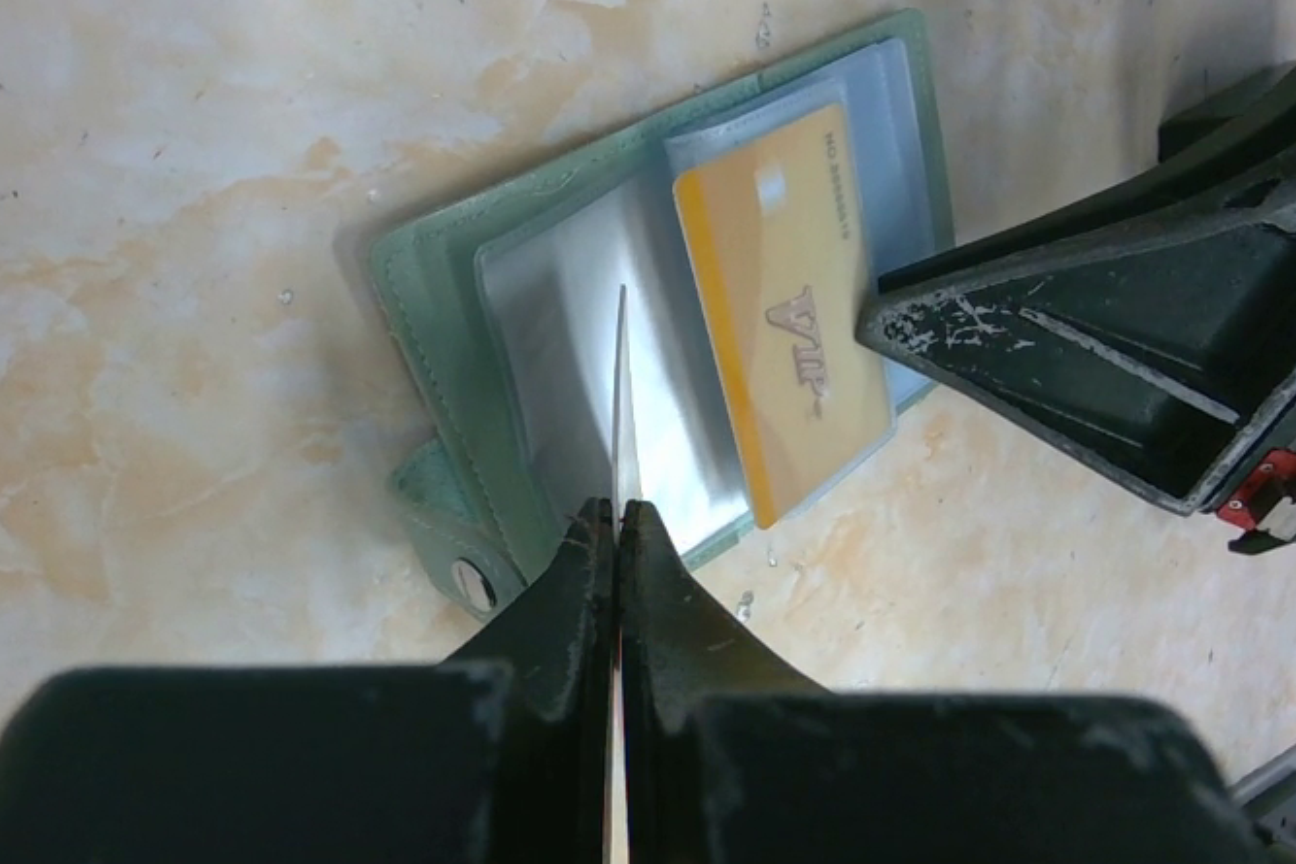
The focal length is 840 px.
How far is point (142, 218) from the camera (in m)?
0.136
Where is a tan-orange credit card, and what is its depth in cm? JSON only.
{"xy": [768, 199], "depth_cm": 19.4}
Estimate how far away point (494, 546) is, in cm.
17.4
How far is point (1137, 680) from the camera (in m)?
0.367
